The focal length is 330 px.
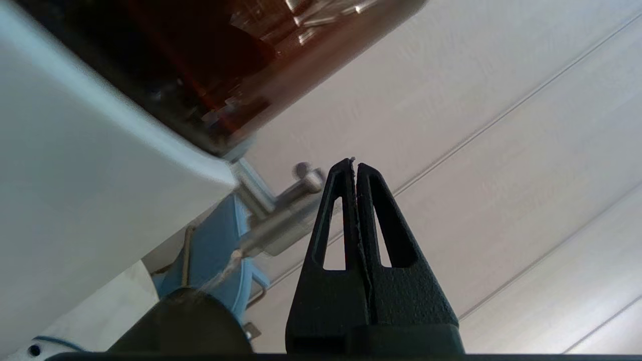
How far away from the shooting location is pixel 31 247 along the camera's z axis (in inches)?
4.62

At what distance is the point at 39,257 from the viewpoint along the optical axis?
0.123 meters

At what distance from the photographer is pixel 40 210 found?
109 mm
